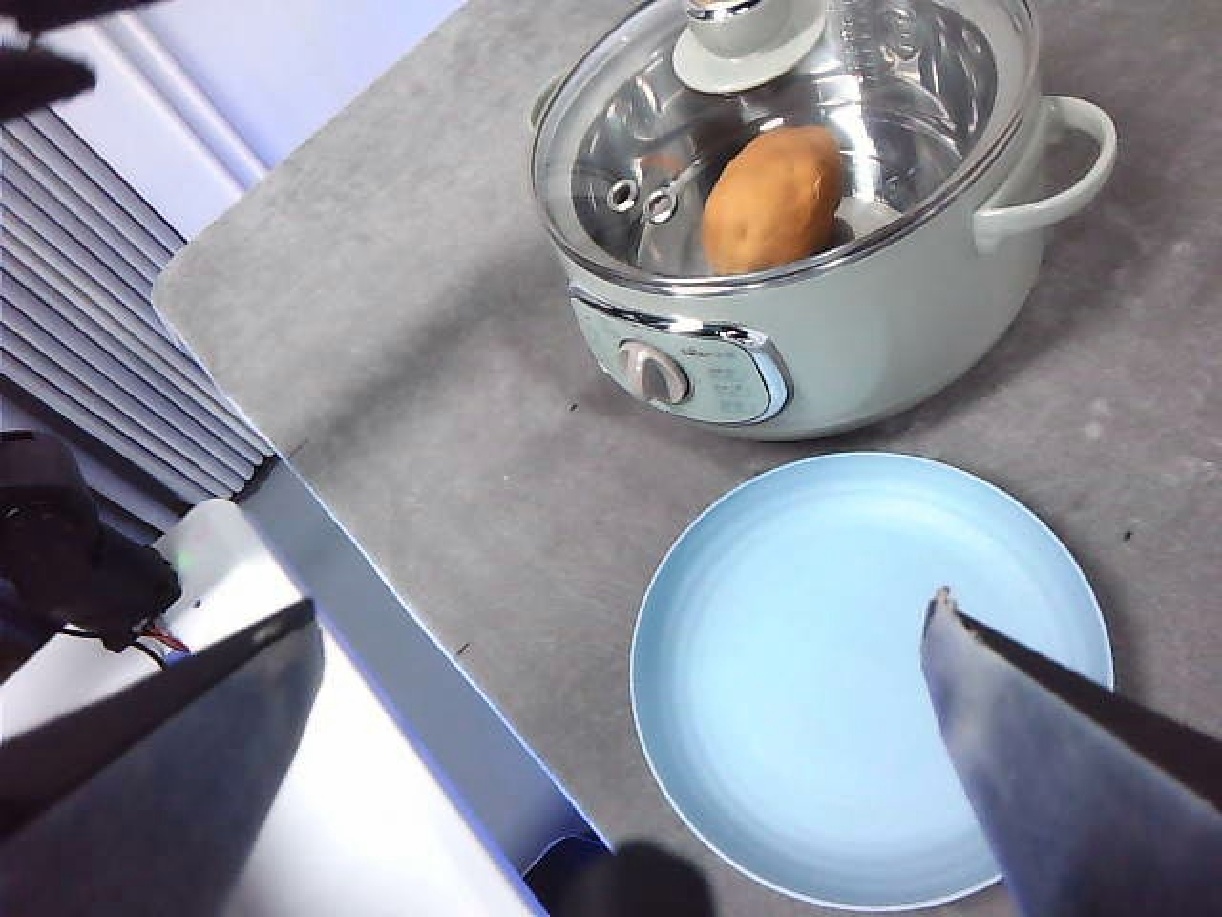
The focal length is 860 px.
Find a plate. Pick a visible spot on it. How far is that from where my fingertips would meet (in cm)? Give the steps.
Where the fingertips would meet: at (625, 621), depth ≈ 13.4 cm
Plate: at (783, 707), depth ≈ 38.9 cm
Ahead = object depth - fingertip depth = 38.9 - 13.4 = 25.5 cm
Right of the fingertips ≈ 7.1 cm
Down from the fingertips ≈ 8.8 cm
Distance = √(ahead² + right² + down²) = √(25.5² + 7.1² + 8.8²) = 27.9 cm
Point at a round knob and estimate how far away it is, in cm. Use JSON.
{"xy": [655, 377], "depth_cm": 40.9}
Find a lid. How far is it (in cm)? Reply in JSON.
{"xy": [919, 85], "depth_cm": 45.7}
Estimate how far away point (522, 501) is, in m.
0.51
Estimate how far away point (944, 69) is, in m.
0.44
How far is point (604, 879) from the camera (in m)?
0.38
